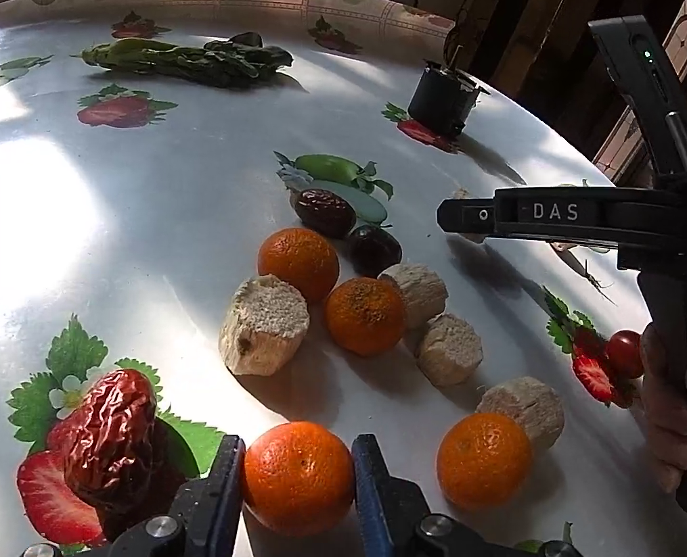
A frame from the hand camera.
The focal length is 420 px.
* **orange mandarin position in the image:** 298,476
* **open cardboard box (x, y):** Not in this picture
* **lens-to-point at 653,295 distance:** 0.14 m
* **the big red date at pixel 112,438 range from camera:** 0.09 m
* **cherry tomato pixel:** 625,353
